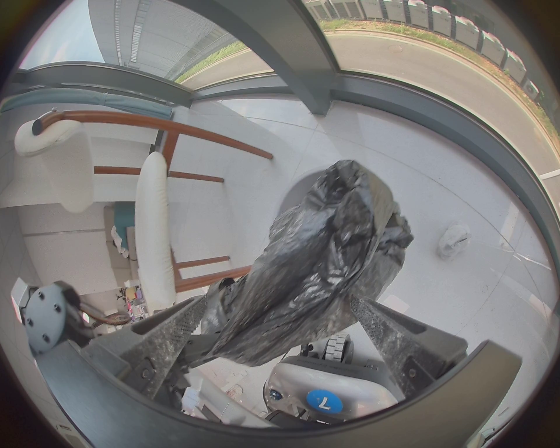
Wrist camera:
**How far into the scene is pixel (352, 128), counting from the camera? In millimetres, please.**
406 millimetres

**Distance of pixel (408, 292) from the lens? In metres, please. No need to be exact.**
0.33 metres

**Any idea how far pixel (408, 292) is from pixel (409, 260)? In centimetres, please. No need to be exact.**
10 centimetres

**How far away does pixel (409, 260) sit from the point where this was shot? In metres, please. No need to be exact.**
0.34 metres

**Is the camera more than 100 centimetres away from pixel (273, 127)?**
nope

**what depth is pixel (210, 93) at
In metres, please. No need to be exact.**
0.81 metres

